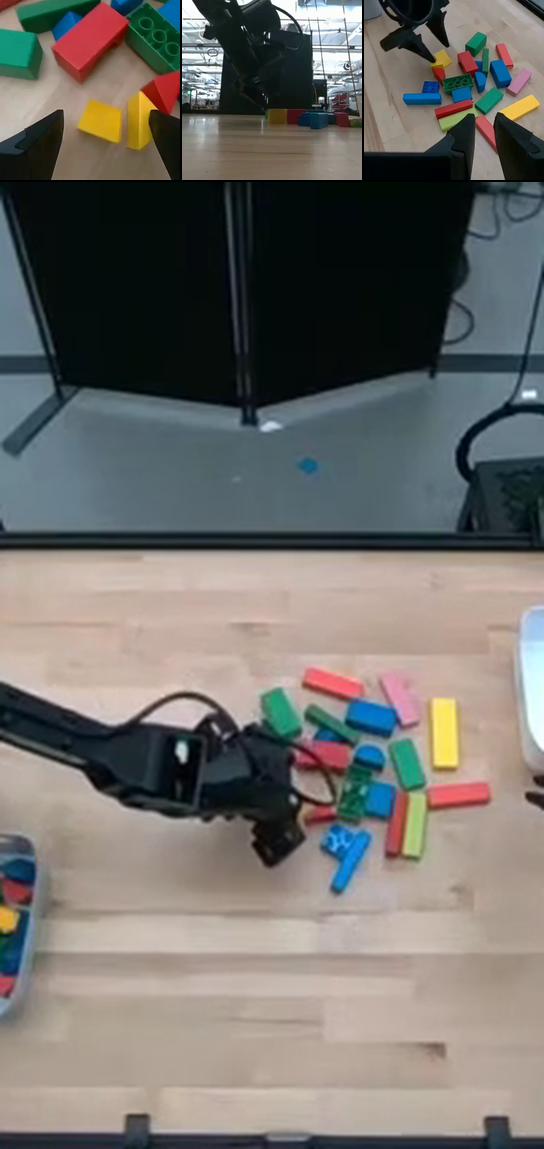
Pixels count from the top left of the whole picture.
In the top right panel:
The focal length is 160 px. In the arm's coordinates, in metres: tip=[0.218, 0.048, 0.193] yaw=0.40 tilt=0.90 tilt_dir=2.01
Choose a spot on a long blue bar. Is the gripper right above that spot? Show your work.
Long blue bar: at (421, 99)
Spot straight below the gripper: (482, 161)
Gap right in the image ~ -0.121 m
Gap up in the image ~ 0.114 m
Image right, in the arm's axes = (cos(yaw), sin(yaw)) = (cos(0.40), sin(0.40)) = (0.921, 0.389)
Image up, in the arm's axes = (-sin(yaw), cos(yaw)) = (-0.389, 0.921)
Move = gap right * image right + gap up * image up = -0.121 * (0.921, 0.389) + 0.114 * (-0.389, 0.921) = (-0.156, 0.058) m
New position = tip + move = (0.218, 0.048) + (-0.156, 0.058) = (0.062, 0.106) m
Distance to move = sqrt((-0.156)**2 + 0.058**2) = 0.166 m
Lined up (within 0.02 m)? 0.166 >= 0.02, so no
